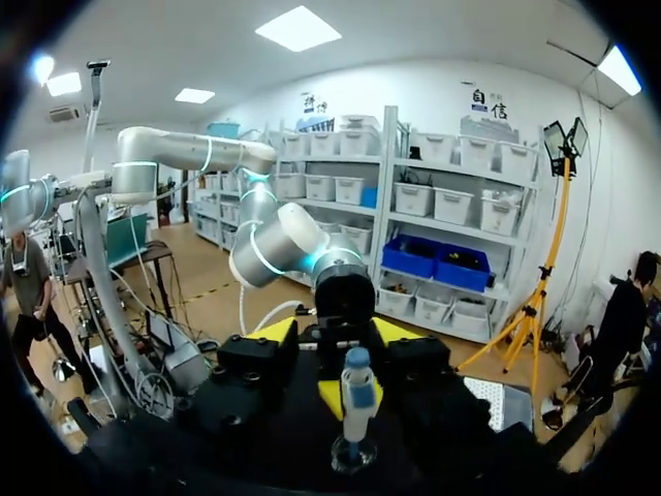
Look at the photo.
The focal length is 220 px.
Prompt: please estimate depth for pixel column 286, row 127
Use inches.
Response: 103.4

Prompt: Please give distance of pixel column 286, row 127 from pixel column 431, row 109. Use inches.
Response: 73.7

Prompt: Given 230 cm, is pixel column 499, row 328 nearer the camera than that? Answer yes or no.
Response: Yes.

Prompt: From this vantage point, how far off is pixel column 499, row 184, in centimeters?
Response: 138.6

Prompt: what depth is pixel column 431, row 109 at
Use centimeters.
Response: 166.2

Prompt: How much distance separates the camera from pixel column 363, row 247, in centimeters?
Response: 185.2

